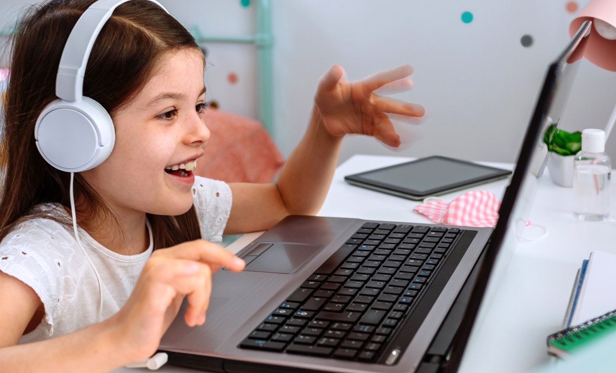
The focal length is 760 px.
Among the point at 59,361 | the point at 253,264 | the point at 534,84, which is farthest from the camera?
the point at 534,84

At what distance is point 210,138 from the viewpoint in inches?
76.2

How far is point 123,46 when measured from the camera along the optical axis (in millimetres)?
880

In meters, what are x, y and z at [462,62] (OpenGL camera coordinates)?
(0.39, 0.31, -1.89)

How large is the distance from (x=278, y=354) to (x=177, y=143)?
350mm

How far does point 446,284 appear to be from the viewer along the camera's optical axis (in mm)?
752

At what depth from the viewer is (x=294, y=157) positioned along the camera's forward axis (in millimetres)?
1162

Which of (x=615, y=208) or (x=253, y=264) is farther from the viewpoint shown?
(x=615, y=208)

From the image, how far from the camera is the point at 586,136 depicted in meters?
1.07

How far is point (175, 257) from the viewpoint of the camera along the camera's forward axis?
62 centimetres

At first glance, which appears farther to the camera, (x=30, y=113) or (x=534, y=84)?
(x=534, y=84)

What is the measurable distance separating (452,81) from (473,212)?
0.88 meters

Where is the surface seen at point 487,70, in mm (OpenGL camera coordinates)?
(444, 287, -1876)

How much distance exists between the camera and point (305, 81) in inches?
81.0

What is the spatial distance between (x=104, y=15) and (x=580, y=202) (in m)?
0.68

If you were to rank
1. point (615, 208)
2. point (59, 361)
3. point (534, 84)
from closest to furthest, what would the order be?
point (59, 361), point (615, 208), point (534, 84)

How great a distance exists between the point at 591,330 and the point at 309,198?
605 mm

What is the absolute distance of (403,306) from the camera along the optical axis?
27.7 inches

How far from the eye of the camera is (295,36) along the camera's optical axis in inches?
80.3

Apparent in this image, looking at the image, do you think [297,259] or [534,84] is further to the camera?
[534,84]

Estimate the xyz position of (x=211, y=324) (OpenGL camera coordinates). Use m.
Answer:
(-0.09, -0.13, -0.69)

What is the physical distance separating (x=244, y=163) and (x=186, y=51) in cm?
101

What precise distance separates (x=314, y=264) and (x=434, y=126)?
3.93ft
